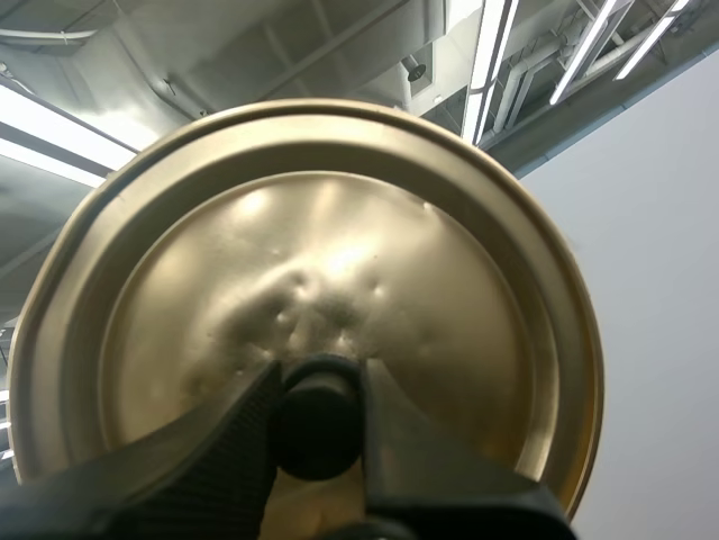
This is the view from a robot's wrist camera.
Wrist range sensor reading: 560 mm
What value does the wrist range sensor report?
The wrist range sensor reports 560 mm.
What's the depth of the point at [327, 396] in this frame, in m? Answer in a sentence.
The camera is 0.108 metres from the point at [327, 396].
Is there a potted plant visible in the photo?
No, there is no potted plant visible in the photo.
Depth to the knob at pixel [320, 425], please. (in m) Tell me briefly.
Close to 0.108 metres.
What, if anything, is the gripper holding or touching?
The gripper appears to be holding a dark, rounded, knob-like part in front of a gold-coloured round object.
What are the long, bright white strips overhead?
Ceiling lights
